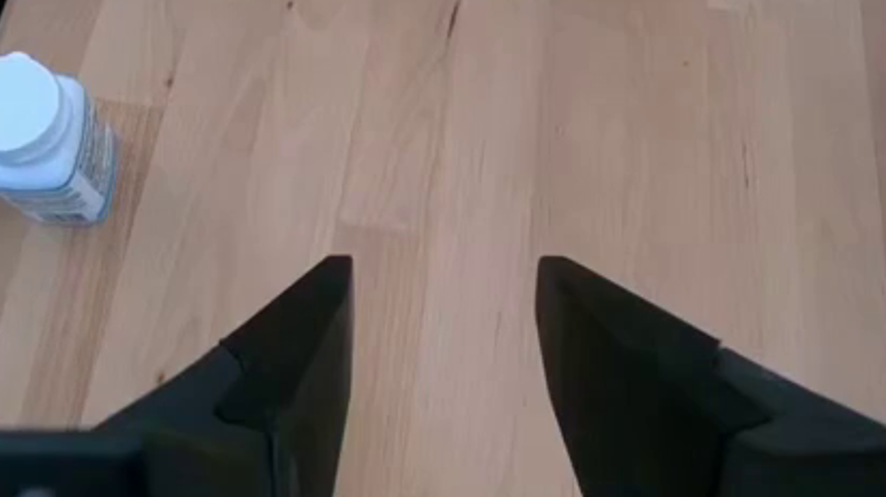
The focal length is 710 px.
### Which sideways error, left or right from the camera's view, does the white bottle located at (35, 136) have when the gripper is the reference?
left

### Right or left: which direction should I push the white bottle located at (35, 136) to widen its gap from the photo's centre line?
left

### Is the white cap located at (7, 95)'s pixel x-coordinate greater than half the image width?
no

